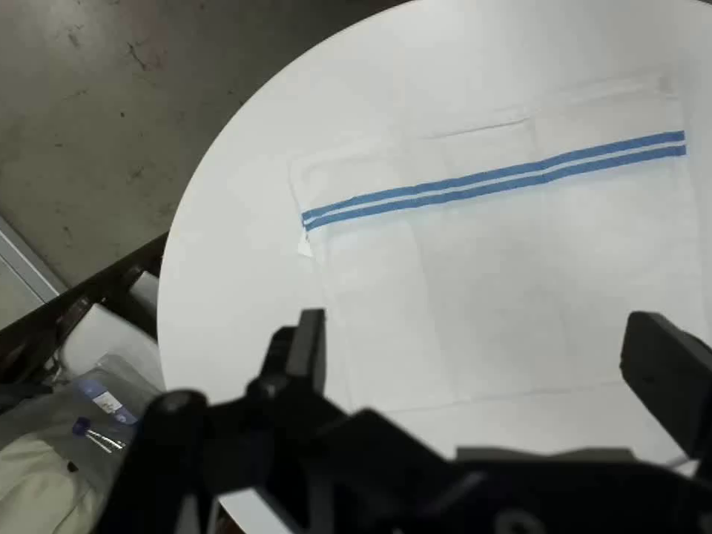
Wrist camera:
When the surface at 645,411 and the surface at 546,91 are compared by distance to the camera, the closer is the surface at 546,91.
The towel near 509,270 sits 24 in from the camera.
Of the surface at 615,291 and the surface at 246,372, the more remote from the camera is the surface at 246,372.
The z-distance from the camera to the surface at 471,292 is 25 in.
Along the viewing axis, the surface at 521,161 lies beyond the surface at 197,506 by 19 in.
